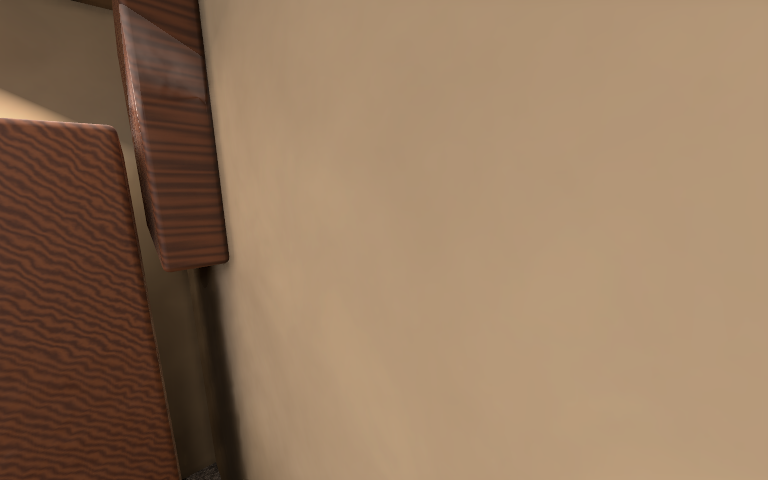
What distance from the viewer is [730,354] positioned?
0.13 metres

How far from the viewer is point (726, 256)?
123 mm

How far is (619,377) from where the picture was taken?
0.16 m

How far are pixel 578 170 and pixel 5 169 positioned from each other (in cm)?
97.2

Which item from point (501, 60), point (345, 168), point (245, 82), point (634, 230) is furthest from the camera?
point (245, 82)

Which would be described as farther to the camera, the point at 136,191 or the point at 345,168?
the point at 136,191

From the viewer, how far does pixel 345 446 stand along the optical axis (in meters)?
0.43

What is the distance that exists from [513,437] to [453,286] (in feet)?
0.36

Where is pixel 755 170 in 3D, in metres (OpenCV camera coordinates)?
(0.138, -0.026, 0.114)

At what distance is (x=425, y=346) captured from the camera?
0.27 meters

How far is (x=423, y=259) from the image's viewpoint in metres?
0.26

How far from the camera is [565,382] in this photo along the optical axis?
0.589ft

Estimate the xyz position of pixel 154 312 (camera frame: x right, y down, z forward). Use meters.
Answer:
(-1.266, 0.400, 1.700)

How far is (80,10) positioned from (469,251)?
2084 mm

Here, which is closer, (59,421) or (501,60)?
(501,60)

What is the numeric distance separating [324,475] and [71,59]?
6.421 feet

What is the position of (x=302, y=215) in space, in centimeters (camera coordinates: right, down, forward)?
(-11.4, -3.4, 43.2)

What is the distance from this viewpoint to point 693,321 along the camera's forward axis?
0.437 feet

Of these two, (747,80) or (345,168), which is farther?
(345,168)

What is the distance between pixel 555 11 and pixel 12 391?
1.11m

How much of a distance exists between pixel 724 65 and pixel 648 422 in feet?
0.52

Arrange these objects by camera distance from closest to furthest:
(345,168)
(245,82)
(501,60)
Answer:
(501,60)
(345,168)
(245,82)

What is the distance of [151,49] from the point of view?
0.67 meters
